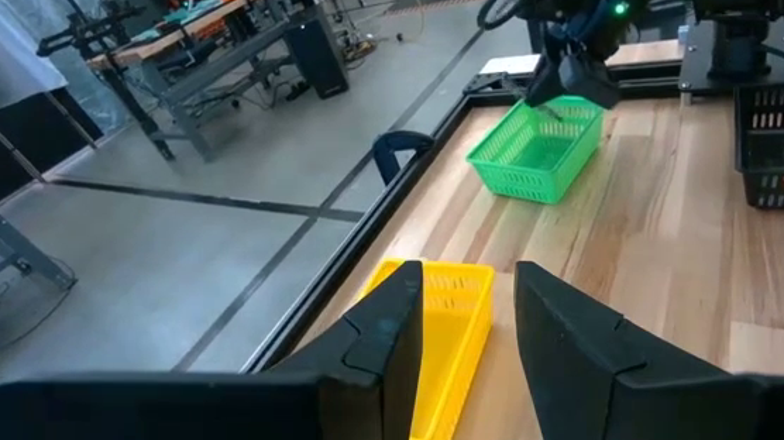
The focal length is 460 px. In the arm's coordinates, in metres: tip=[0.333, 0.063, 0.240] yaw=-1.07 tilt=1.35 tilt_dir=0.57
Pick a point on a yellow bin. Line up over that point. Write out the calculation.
Yellow bin: pixel (458, 284)
Going straight down, the gripper lands: below the image
Offset right in the image ~ -0.048 m
Offset up in the image ~ 0.214 m
Image right, in the arm's axes = (cos(yaw), sin(yaw)) = (cos(-1.07), sin(-1.07)) = (0.480, -0.877)
Image up, in the arm's axes = (-sin(yaw), cos(yaw)) = (0.877, 0.480)
Move = offset right * image right + offset up * image up = -0.048 * (0.480, -0.877) + 0.214 * (0.877, 0.480) = (0.165, 0.145) m
New position = tip + move = (0.333, 0.063) + (0.165, 0.145) = (0.498, 0.208) m
Distance to move = sqrt(0.165**2 + 0.145**2) = 0.220 m
Already lined up (within 0.02 m)? 0.220 >= 0.02, so no
